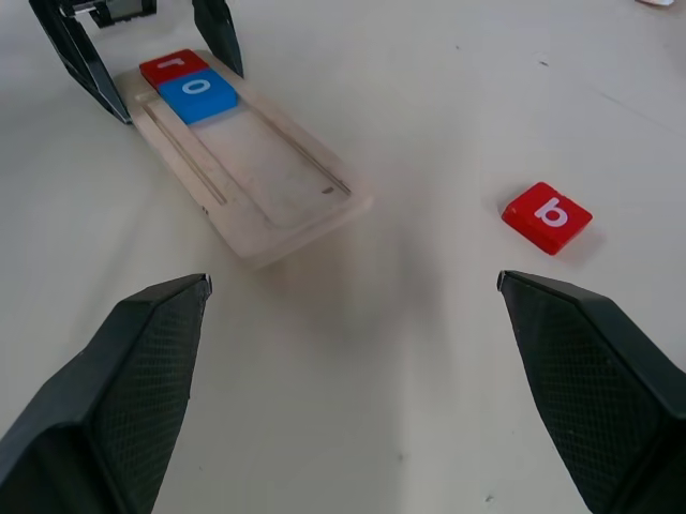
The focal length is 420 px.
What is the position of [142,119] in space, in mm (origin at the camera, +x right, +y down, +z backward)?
(-103, -73, -223)

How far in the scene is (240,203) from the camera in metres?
0.189

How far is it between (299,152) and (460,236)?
0.290 ft

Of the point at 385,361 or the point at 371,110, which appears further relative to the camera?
the point at 371,110

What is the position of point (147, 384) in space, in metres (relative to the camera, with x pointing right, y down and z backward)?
(-0.031, 0.021, -0.068)

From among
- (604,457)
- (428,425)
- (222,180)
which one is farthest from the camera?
(222,180)

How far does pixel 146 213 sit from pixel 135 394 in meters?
0.143

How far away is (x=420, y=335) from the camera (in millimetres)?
163

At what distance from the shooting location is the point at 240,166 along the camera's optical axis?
204 millimetres

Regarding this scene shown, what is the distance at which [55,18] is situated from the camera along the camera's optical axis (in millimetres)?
201

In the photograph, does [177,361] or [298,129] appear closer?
[177,361]

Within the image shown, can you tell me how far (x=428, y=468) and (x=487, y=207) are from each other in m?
0.124

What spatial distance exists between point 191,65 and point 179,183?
0.088 metres

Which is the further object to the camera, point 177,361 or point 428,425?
point 428,425

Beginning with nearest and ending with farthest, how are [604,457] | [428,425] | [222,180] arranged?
[604,457]
[428,425]
[222,180]

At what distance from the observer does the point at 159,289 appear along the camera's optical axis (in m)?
0.087

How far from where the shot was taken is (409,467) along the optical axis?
0.445ft

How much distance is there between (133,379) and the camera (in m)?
0.063

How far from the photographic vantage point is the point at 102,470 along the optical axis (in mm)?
57

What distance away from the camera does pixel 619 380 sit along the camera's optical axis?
0.204 feet

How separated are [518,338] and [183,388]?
0.073 metres

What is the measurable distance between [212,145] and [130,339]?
0.550 feet

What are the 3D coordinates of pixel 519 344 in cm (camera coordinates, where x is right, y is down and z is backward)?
(4.1, 2.0, -9.5)
